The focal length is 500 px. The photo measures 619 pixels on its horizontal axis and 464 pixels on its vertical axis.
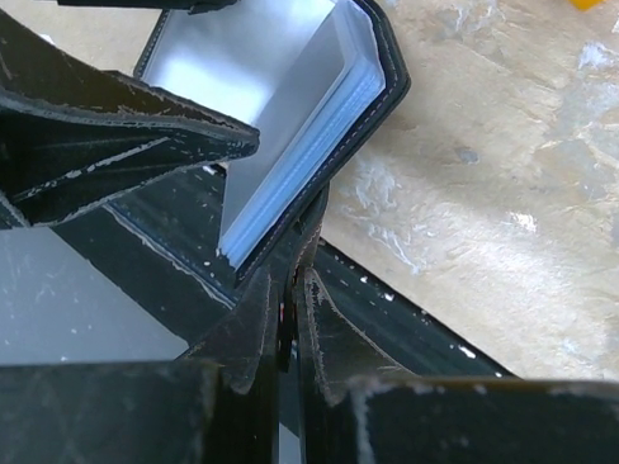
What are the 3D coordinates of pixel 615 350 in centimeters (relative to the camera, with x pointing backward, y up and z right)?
(-20.2, -4.7, 12.2)

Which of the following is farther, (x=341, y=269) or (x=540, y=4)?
(x=341, y=269)

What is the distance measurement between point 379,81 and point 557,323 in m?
0.13

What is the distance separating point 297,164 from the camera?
0.532 ft

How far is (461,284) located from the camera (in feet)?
0.72

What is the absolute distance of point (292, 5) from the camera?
0.651ft

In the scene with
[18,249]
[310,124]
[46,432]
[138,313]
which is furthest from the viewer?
[18,249]

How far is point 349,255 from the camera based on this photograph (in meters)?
0.24

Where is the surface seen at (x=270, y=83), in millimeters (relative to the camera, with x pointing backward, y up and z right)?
(-212, 64, -17)

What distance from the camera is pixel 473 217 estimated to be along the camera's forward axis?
0.21m

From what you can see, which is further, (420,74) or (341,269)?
(341,269)

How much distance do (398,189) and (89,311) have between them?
232 mm

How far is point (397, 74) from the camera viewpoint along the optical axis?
5.78 inches

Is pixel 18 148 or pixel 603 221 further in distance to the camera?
pixel 603 221

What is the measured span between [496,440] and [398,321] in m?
0.21

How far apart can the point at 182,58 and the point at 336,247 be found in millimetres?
113

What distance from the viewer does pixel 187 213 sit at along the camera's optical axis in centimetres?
27.2

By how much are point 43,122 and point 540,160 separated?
0.553 ft

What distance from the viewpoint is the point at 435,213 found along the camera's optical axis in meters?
0.21

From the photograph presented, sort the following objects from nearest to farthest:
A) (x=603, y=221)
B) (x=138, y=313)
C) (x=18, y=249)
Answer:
(x=603, y=221) → (x=138, y=313) → (x=18, y=249)

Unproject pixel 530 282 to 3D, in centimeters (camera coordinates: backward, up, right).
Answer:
(-20.7, -2.0, 9.1)

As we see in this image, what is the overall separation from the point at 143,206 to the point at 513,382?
0.900ft

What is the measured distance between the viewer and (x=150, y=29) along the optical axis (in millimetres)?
245
